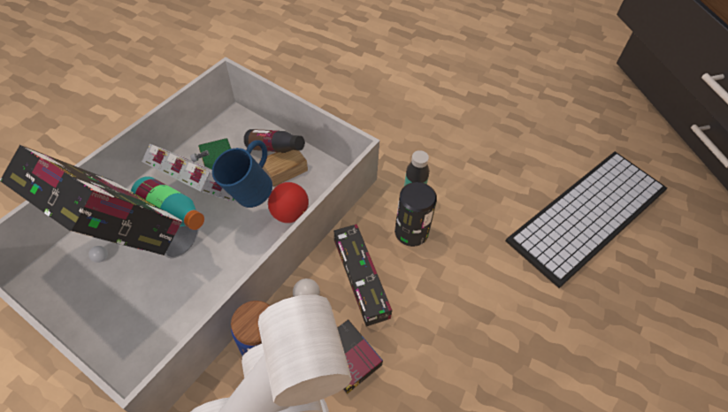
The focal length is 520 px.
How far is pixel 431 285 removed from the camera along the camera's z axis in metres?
0.935

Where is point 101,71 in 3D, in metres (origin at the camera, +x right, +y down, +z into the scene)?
(-0.631, -0.324, 1.243)

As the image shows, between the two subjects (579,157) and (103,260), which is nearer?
(103,260)

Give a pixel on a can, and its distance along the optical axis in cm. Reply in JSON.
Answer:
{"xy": [415, 213], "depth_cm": 88.8}

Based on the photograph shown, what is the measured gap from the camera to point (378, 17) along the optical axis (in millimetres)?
1400

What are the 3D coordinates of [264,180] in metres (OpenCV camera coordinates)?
(-0.172, -0.043, 0.891)

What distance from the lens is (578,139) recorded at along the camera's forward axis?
115.6cm

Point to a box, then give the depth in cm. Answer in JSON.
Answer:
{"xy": [184, 171], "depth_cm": 90.4}

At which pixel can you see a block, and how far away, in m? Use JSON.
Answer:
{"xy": [285, 166], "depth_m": 1.040}

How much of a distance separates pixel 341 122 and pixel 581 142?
21.66 inches

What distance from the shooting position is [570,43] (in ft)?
4.450

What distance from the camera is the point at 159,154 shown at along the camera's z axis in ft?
3.085

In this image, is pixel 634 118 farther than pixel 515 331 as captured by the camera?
Yes

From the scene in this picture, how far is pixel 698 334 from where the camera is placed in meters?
0.893

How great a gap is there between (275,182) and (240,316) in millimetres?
359

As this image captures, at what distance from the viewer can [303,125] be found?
1083mm

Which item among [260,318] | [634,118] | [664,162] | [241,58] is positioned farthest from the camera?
[241,58]

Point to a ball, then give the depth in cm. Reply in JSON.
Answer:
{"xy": [98, 254], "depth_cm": 92.0}

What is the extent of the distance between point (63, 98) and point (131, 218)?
0.626 meters

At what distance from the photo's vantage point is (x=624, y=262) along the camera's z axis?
973 mm

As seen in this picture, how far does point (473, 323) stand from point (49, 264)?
0.764 m
